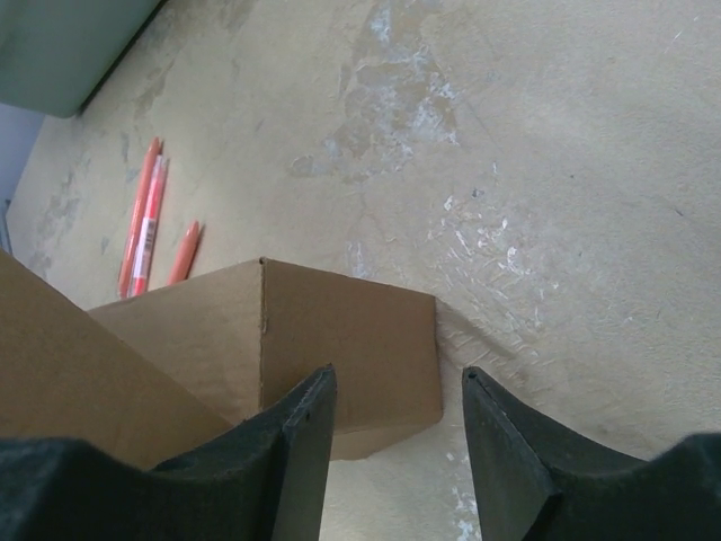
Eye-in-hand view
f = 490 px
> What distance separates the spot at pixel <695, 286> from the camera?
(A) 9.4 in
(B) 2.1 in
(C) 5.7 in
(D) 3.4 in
C
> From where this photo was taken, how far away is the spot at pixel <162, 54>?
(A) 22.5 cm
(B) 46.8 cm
B
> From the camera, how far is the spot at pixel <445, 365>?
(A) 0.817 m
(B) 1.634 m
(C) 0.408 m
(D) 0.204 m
D
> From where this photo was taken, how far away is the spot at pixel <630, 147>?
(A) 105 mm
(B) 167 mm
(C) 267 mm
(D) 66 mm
B
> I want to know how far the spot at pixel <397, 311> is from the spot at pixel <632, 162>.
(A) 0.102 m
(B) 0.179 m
A
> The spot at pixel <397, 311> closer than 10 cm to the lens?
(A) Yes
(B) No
B
